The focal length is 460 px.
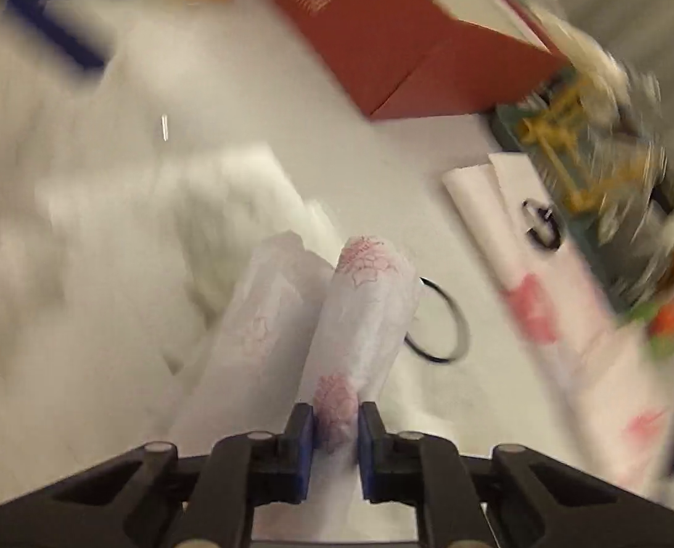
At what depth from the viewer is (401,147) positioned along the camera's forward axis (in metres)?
0.337

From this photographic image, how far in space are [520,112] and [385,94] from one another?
23.8 centimetres

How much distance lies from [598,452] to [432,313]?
0.554ft

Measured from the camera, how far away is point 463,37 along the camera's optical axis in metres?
0.283

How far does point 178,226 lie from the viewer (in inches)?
8.27

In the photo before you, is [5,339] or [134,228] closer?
[5,339]

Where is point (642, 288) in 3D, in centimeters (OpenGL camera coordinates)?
(31.8, -0.8, -40.3)

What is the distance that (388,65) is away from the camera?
30.2 cm

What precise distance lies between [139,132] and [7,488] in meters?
0.183

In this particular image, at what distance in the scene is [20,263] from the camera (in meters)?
0.161

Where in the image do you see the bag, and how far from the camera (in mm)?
[362, 312], 128 mm

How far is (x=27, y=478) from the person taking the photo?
127mm

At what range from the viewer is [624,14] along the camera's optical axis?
1563 mm

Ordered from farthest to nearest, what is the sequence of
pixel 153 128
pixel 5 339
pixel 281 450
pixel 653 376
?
1. pixel 653 376
2. pixel 153 128
3. pixel 5 339
4. pixel 281 450

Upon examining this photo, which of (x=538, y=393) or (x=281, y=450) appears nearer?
(x=281, y=450)

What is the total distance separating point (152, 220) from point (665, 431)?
20.52 inches

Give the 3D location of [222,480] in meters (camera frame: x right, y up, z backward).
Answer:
(-0.020, -0.035, -0.072)

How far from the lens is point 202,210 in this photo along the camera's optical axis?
22.1 centimetres
